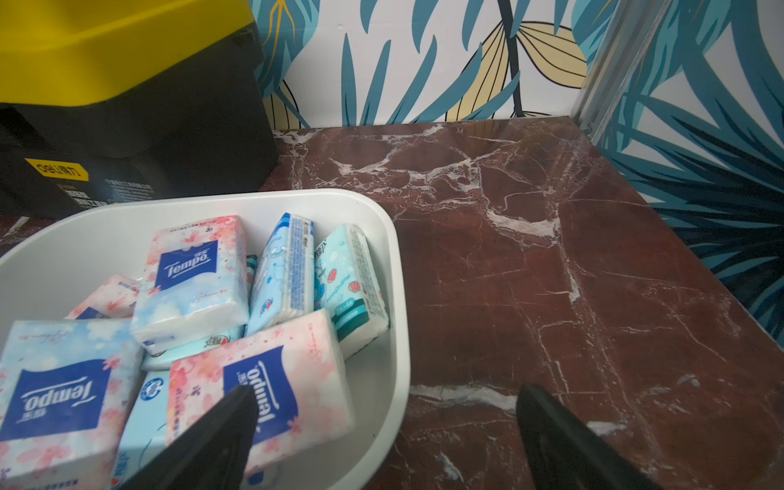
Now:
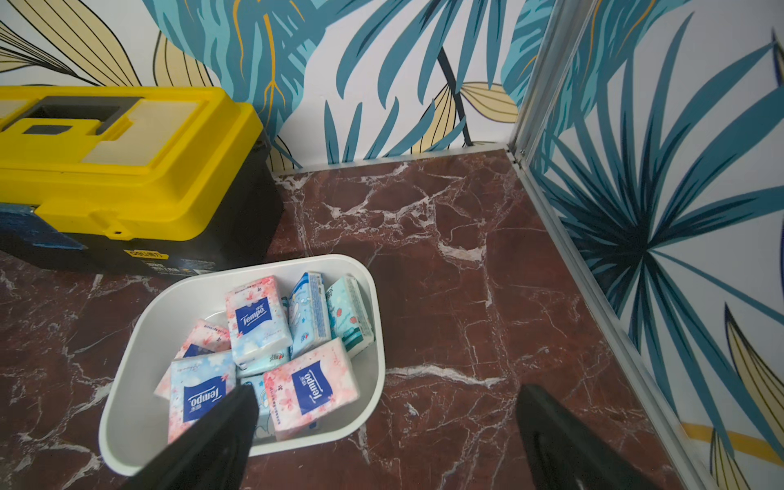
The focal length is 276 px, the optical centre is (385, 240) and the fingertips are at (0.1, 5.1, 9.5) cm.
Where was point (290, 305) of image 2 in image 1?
[259, 265]
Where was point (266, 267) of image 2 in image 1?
[226, 199]
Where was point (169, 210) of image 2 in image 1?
[48, 39]
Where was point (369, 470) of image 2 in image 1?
out of view
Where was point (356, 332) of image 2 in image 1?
[358, 307]
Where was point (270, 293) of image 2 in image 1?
[224, 236]
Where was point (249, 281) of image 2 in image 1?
[198, 219]
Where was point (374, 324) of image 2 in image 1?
[392, 305]
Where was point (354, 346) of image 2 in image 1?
[352, 332]
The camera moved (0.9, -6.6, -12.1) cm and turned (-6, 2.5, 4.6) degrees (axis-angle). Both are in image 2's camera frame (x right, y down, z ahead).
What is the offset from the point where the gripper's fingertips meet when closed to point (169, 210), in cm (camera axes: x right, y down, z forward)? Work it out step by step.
In image 1: (48, 39)
Lens distortion: small
With the camera's turn undone = (48, 39) rotated by (6, -2.5, -4.6) degrees = (-35, 10)
Disparity in x = -35 - 169 = -204 px
Pixels from centre = -35 - 385 = -420 px
Depth = (focal length · move right - pixels from centre · move ahead) / disparity = (276 · 0.9 - (-420) · (-12.1)) / (-204) = (248.4 - 5082) / (-204) = -4833.6 / (-204) = 23.7 cm
Right of the camera ≈ -18.6 cm
Down from the camera ≈ -2.4 cm
Offset = (right, down, depth) - fingertips = (-18.6, -2.4, 23.7) - (0.1, 5.1, 9.5) = (-18.7, -7.5, 14.2) cm
Between the fingers? no
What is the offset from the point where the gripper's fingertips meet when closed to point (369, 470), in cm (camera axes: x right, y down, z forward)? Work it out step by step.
In image 1: out of view, so can't triangulate
Depth ≈ 25.9 cm
Right of the camera ≈ -1.5 cm
Down from the camera ≈ 20.1 cm
Offset = (right, down, depth) - fingertips = (-1.5, 20.1, 25.9) - (0.1, 5.1, 9.5) = (-1.6, 15.0, 16.4) cm
Between the fingers? no
